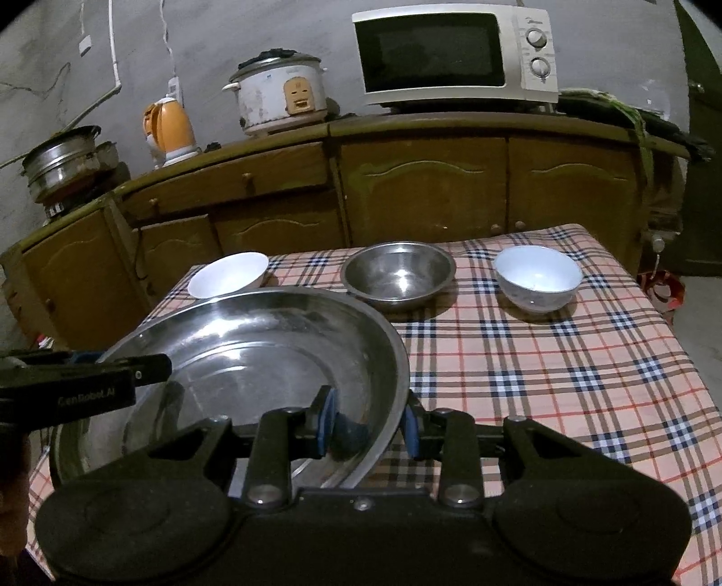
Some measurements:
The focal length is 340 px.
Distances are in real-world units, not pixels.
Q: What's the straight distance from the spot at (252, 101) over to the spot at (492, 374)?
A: Approximately 0.912 metres
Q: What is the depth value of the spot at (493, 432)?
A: Approximately 0.085 metres
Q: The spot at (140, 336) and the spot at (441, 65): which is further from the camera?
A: The spot at (441, 65)
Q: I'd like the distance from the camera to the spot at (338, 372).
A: Approximately 0.180 metres
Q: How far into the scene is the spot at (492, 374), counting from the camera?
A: Approximately 0.362 metres
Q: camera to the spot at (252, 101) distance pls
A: Approximately 0.771 metres
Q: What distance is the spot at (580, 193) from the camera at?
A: Approximately 0.615 metres
